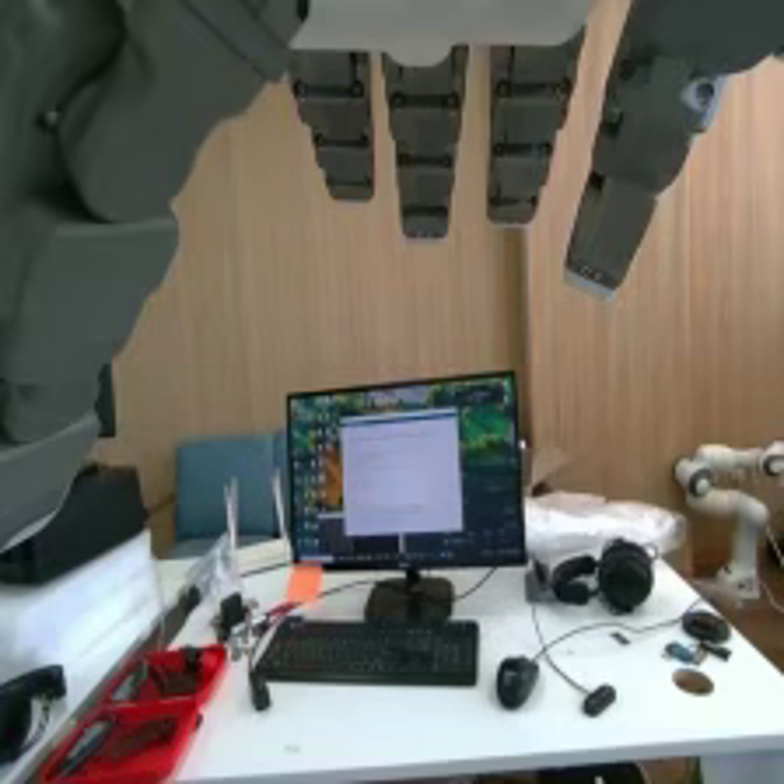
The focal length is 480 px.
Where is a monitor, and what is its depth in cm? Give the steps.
Location: (411, 477)
Endpoints: (293, 503), (520, 491)
Apparent size = √((520 - 293)² + (503 - 491)²) = 227 px
Physical size ≈ 52.8 cm
Depth = focal length · physical size / apparent size = 480 · 52.8 / 227 = 111.6 cm
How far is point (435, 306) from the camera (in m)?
2.787
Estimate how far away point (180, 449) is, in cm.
274.8
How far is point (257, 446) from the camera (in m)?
2.673
